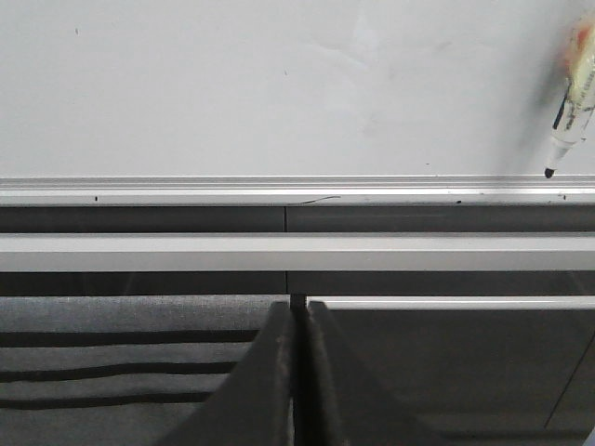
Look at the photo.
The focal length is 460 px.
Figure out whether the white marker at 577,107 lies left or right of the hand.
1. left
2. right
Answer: 2.
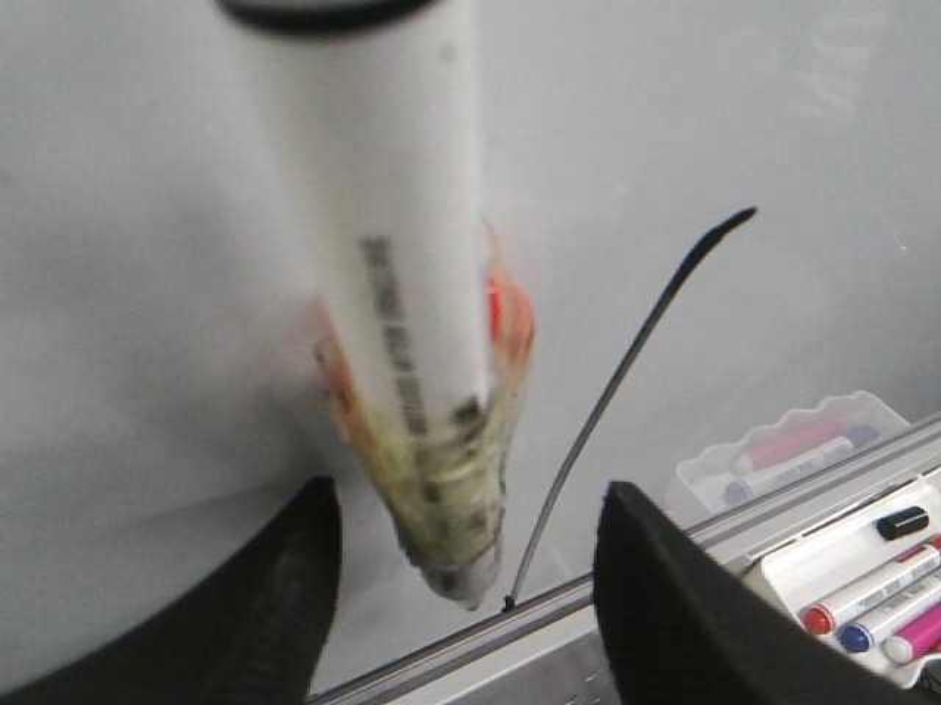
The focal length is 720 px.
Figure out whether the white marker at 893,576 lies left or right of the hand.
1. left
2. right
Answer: 2.
